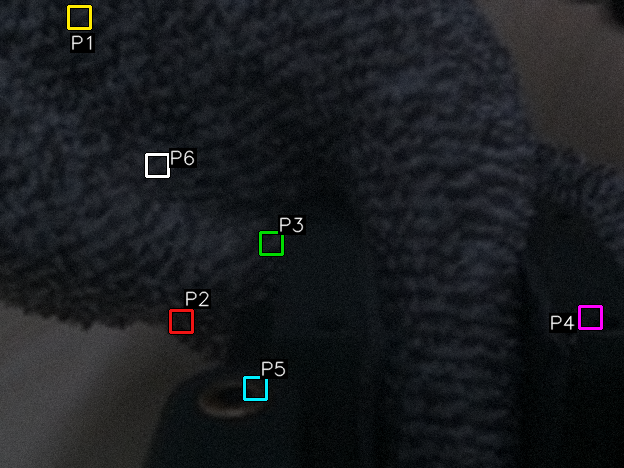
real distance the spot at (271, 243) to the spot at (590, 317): 1.6 inches.
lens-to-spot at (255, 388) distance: 2.7 inches.
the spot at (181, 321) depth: 4.1 inches.
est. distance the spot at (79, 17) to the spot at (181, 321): 1.5 inches.
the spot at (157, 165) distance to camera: 3.8 inches.
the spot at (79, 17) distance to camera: 3.6 inches.
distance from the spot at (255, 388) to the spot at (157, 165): 1.5 inches.
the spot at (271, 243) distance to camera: 3.9 inches.
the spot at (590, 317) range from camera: 2.9 inches.
